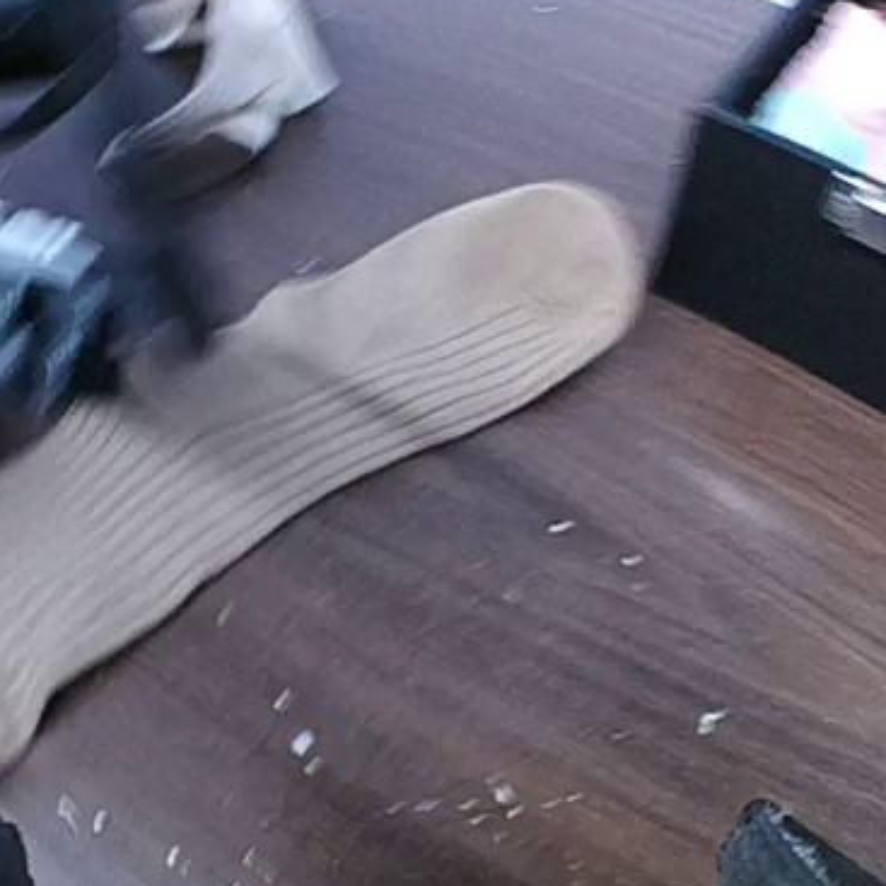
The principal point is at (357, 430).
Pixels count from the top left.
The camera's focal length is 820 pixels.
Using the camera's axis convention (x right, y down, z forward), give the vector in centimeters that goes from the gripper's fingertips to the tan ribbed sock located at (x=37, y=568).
(-9.2, -1.5, 12.5)
